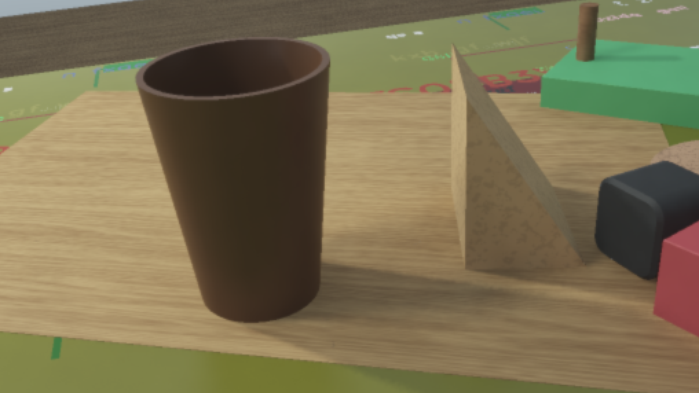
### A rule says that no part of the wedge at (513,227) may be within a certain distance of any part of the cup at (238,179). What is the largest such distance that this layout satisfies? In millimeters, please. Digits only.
56

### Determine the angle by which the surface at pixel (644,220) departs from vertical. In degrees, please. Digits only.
0

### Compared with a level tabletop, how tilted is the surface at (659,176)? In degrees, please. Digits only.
0

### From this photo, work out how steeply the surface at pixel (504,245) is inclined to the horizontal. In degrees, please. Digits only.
90

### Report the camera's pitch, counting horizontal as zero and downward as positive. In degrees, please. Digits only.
28

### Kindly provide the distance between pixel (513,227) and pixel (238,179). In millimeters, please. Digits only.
128

